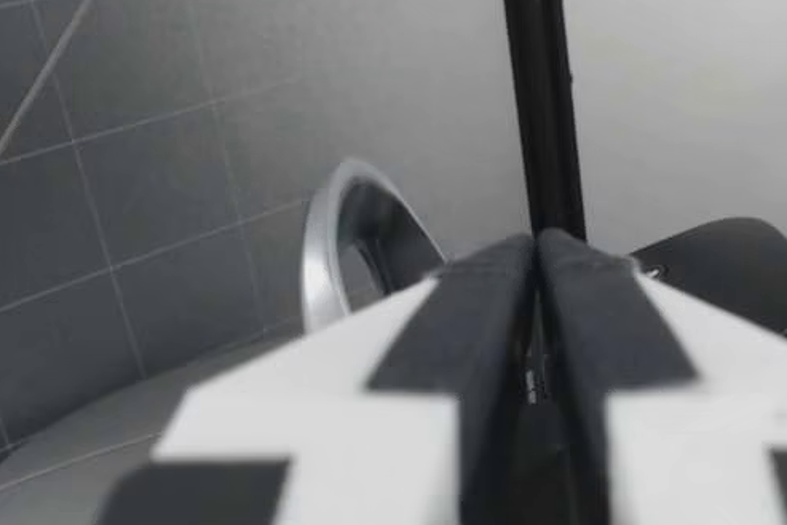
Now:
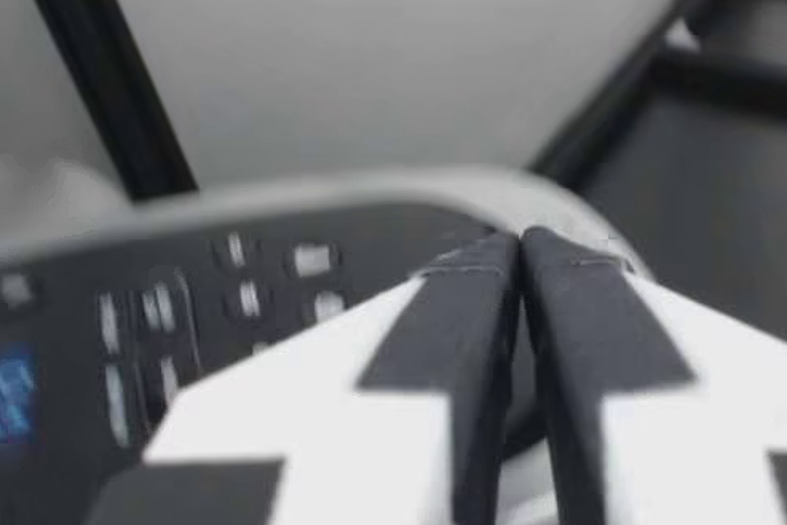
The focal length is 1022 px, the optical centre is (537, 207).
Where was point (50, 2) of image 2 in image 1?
[541, 218]
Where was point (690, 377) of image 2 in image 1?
on the gripper
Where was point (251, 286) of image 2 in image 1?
hidden
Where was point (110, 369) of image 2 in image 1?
hidden
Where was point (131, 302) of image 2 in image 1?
hidden
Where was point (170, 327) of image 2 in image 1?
hidden
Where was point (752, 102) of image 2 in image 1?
out of view
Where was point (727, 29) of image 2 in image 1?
out of view
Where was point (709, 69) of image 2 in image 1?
out of view
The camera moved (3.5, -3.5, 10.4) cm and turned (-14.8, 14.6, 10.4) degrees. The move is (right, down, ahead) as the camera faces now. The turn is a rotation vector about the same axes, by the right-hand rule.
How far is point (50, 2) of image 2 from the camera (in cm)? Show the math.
Same point in image 1: (541, 218)
Lens distortion: small
Corrected for the turn = (541, 218) rotated by (14.8, -14.6, -10.4) degrees = (248, -31)
Shift in x = 248 - 50 = 198 px
Pixels from centre = 248 - 537 = -289 px
Depth = (focal length * move right - pixels from centre * move ahead) / shift = (1022 * 3.5 - (-289) * 10.4) / 198 = (3577 - (-3005.6)) / 198 = 6582.6 / 198 = 33.2 cm
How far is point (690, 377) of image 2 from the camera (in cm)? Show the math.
Same point in image 1: it moves with the camera, so can't triangulate
Depth by eye ≈ 7.1 cm
